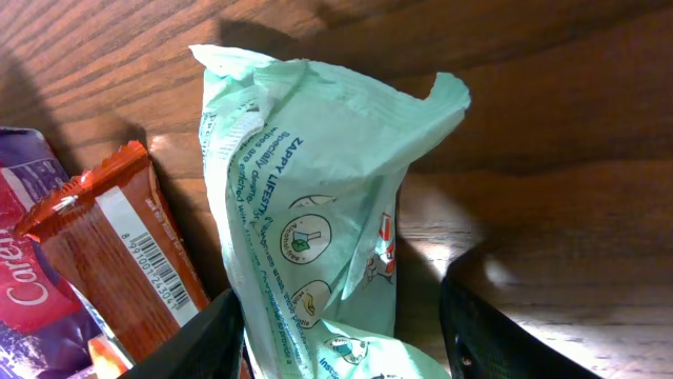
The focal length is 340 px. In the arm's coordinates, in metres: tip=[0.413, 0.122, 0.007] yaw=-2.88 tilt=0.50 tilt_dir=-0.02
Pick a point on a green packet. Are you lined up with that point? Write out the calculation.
Green packet: pixel (313, 136)
Spot straight below the gripper: (332, 313)
Error right in the image ≈ -0.003 m
Error up in the image ≈ 0.050 m
Image right, in the arm's axes = (cos(yaw), sin(yaw)) = (cos(-2.88), sin(-2.88)) = (-0.966, -0.259)
Image up, in the arm's axes = (-sin(yaw), cos(yaw)) = (0.259, -0.966)
Move = error right × image right + error up × image up = -0.003 × (-0.966, -0.259) + 0.050 × (0.259, -0.966) = (0.016, -0.048) m
New position = tip + move = (0.413, 0.122) + (0.016, -0.048) = (0.429, 0.074) m
Length of the move = √(0.016² + (-0.048)²) = 0.051 m
Lined up (within 0.02 m)? 0.051 ≥ 0.02, so no
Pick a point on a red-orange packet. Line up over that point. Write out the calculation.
Red-orange packet: pixel (101, 225)
Spot straight below the gripper: (332, 313)
Error right in the image ≈ -0.092 m
Error up in the image ≈ 0.010 m
Image right, in the arm's axes = (cos(yaw), sin(yaw)) = (cos(-2.88), sin(-2.88)) = (-0.966, -0.259)
Image up, in the arm's axes = (-sin(yaw), cos(yaw)) = (0.259, -0.966)
Move = error right × image right + error up × image up = -0.092 × (-0.966, -0.259) + 0.010 × (0.259, -0.966) = (0.091, 0.014) m
New position = tip + move = (0.413, 0.122) + (0.091, 0.014) = (0.504, 0.136) m
Length of the move = √(0.091² + 0.014²) = 0.092 m
Lined up to begin with (within 0.02 m)? 0.092 ≥ 0.02, so no
